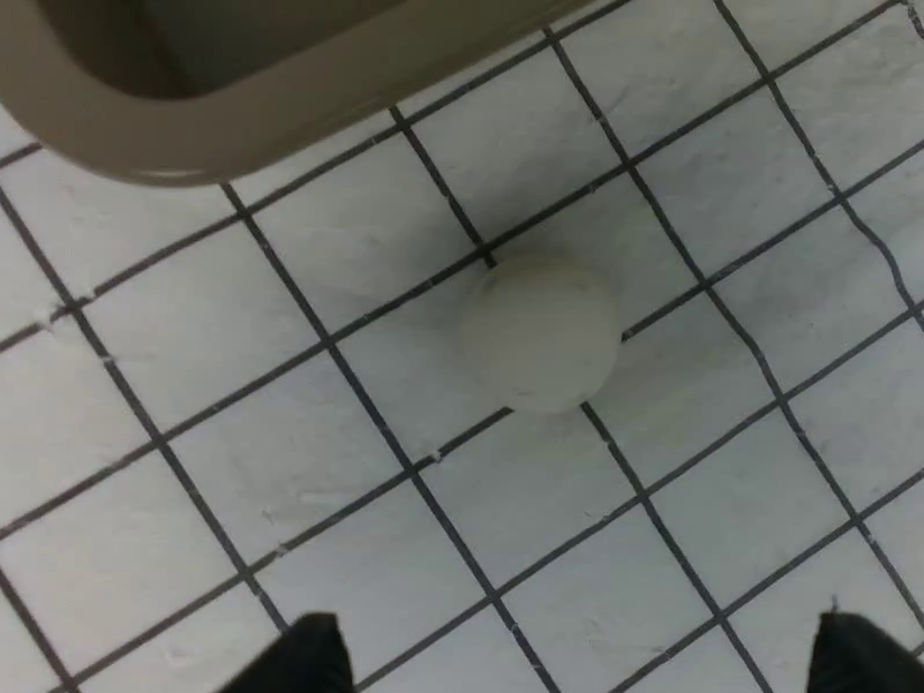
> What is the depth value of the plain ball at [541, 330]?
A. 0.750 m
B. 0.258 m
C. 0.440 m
B. 0.258 m
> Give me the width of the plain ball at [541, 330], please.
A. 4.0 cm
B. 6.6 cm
A. 4.0 cm
